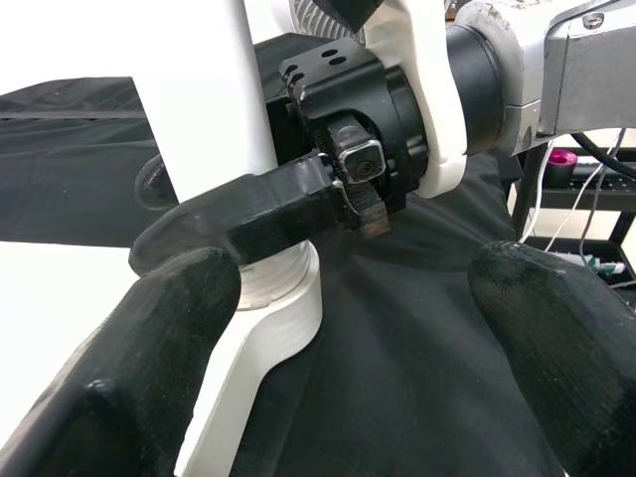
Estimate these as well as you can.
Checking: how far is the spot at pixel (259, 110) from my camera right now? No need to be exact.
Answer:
About 12 cm
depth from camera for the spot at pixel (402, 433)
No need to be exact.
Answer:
About 15 cm
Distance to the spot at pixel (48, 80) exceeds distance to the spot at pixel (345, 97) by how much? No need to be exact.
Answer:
About 42 cm
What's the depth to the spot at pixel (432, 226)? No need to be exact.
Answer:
About 24 cm
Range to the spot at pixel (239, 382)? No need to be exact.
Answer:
About 15 cm
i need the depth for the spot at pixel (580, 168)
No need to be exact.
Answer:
About 74 cm
